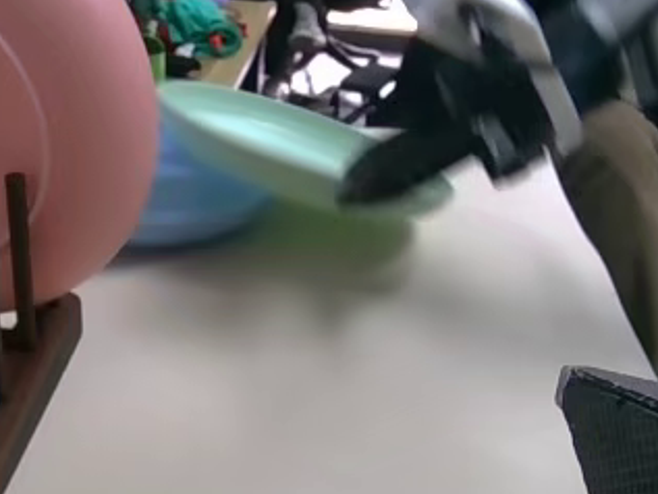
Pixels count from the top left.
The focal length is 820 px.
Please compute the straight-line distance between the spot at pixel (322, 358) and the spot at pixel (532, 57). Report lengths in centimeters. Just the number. 16.4
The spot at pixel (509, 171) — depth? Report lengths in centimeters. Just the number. 41.5
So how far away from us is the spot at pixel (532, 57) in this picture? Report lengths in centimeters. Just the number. 39.2
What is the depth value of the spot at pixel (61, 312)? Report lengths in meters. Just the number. 0.359
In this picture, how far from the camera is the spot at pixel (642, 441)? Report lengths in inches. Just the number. 3.5
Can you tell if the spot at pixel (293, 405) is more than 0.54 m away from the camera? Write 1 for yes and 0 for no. 0
